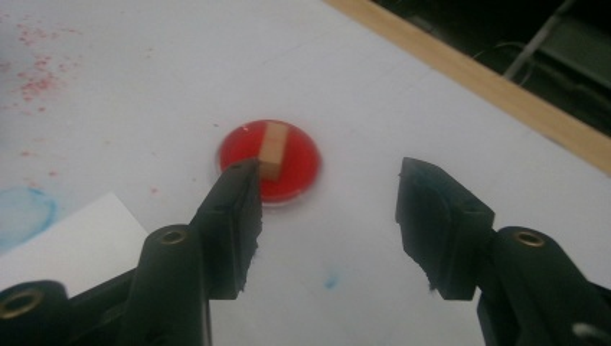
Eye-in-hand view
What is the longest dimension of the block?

approx. 4.3 cm

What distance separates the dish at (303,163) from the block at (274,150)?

approx. 3.2 cm

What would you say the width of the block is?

approx. 1.7 cm

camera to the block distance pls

approx. 21.6 cm

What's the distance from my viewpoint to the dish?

approx. 23.9 cm

